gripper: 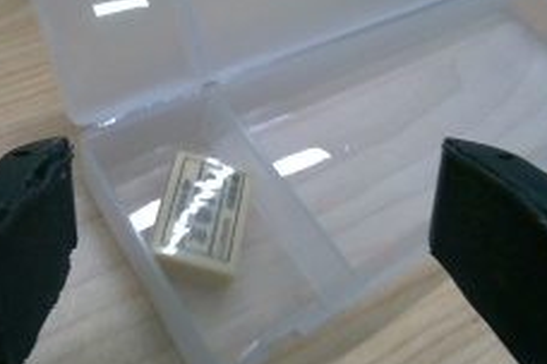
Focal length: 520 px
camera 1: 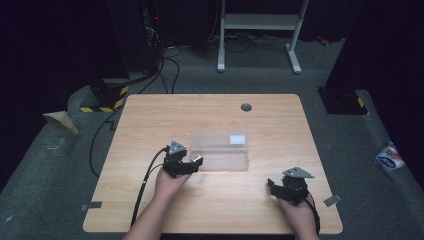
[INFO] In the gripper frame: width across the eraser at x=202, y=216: 2.3 cm
